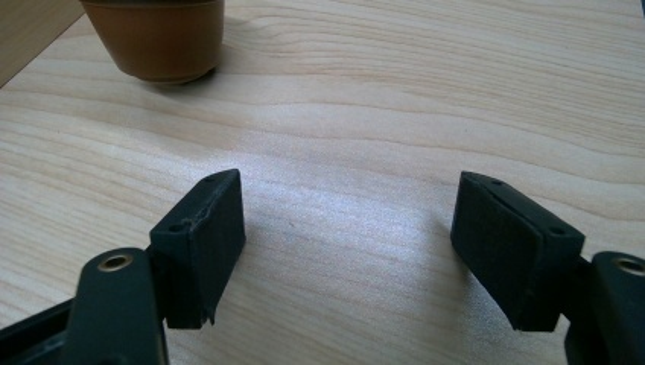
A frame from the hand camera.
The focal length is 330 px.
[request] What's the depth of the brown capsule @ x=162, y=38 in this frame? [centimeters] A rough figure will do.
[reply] approximately 11 cm
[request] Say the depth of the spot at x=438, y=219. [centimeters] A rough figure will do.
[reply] approximately 11 cm
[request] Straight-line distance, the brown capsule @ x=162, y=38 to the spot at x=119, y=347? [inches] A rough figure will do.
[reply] approximately 4 in
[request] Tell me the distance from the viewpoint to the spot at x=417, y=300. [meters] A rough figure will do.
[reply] approximately 0.10 m
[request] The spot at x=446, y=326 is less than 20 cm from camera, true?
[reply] yes
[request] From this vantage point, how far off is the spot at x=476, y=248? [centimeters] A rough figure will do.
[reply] approximately 8 cm
